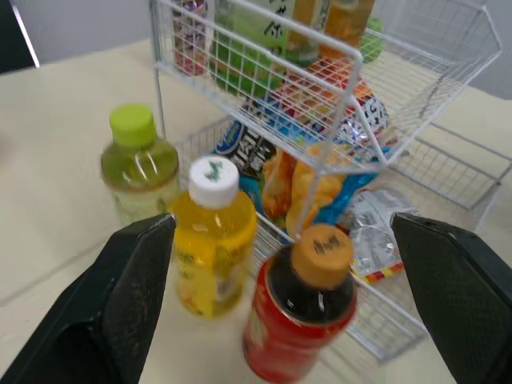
After swapping the yellow bottle near [216, 215] with the lime cap near [132, 123], is the lime cap near [132, 123] on the left or right side of the yellow bottle near [216, 215], as seen by the camera?
right
If the lime cap near [132, 123] tows the white bottle cap near [212, 175] behind it, which way is the pair heading in the image, right or left?
left
